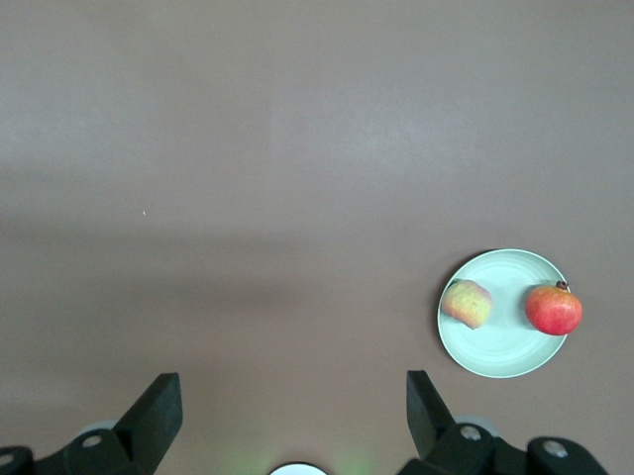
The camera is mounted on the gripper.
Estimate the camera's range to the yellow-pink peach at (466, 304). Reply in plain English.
The yellow-pink peach at (466, 304) lies at roughly 58.2 centimetres from the camera.
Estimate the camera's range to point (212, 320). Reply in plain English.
Point (212, 320) lies at roughly 66.3 centimetres from the camera.
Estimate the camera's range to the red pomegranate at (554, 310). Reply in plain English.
The red pomegranate at (554, 310) lies at roughly 57.8 centimetres from the camera.
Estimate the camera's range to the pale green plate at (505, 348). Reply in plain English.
The pale green plate at (505, 348) lies at roughly 65.5 centimetres from the camera.
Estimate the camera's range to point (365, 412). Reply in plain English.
Point (365, 412) lies at roughly 68.3 centimetres from the camera.
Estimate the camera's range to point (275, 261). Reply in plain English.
Point (275, 261) lies at roughly 64.6 centimetres from the camera.
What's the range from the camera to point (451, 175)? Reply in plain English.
The scene depth at point (451, 175) is 62.1 centimetres.
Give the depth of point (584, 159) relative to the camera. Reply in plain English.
In this image, the depth of point (584, 159) is roughly 61.3 centimetres.
